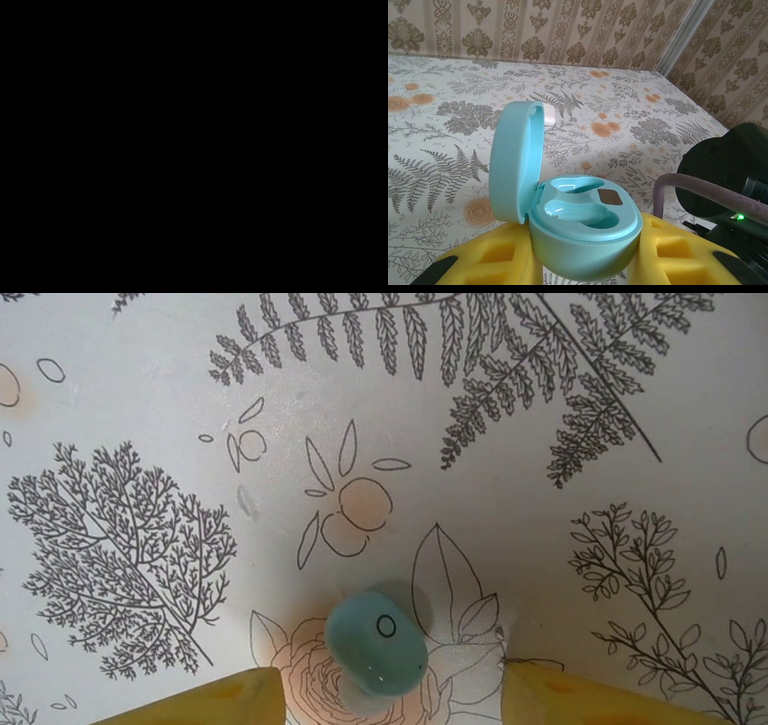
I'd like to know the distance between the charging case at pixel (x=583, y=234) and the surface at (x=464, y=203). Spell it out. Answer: twenty-seven centimetres
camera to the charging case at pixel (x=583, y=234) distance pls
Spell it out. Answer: six centimetres
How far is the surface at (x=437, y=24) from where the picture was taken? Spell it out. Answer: forty-nine centimetres
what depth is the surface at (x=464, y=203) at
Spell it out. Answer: twenty-nine centimetres
